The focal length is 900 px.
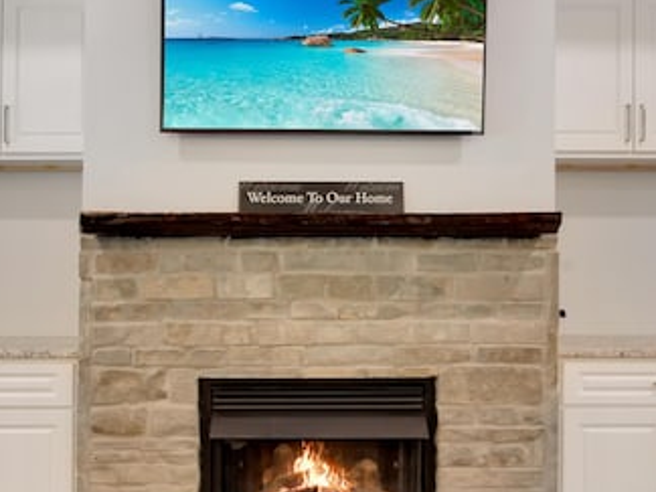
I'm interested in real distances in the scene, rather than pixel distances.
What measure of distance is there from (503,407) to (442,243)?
639 mm

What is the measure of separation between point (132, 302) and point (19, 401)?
26.0 inches

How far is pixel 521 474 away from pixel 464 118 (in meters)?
1.31

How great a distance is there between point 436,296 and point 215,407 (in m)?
0.90

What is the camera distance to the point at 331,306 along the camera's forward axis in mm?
3288

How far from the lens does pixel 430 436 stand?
3.32 m

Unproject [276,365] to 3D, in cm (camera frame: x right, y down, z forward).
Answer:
(-19, 43, 329)

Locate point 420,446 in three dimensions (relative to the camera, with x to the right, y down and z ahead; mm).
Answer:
(338, 735, 3357)

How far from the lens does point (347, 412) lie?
331 centimetres

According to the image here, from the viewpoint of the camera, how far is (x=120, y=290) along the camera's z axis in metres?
3.27

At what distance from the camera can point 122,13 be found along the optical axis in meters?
3.26

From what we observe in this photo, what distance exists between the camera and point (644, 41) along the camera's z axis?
149 inches

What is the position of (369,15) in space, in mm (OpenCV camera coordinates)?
(151, -841, 3246)

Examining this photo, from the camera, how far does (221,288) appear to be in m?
3.28

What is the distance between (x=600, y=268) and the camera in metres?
4.15

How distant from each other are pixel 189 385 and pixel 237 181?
30.0 inches

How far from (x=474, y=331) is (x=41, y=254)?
2028 mm

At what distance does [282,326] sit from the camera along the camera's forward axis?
3.29 m
